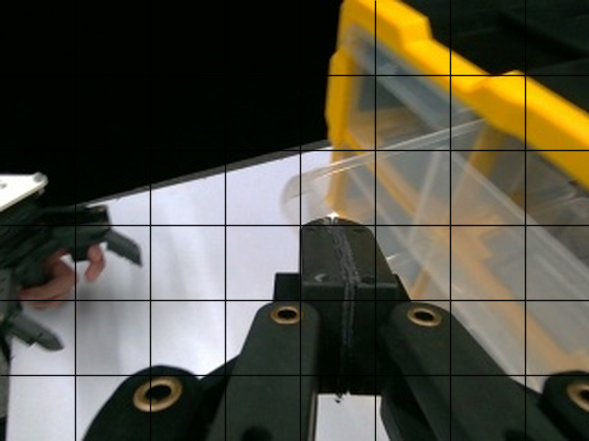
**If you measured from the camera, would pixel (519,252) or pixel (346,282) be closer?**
pixel (346,282)

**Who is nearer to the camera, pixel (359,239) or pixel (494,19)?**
pixel (359,239)

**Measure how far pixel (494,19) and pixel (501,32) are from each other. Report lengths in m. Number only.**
0.011

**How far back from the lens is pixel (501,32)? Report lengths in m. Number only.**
0.234

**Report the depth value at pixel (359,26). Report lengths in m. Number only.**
0.256

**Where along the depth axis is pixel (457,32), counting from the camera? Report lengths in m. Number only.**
0.233

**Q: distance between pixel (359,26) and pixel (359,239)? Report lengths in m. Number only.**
0.206

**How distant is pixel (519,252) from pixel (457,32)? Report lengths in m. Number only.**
0.144

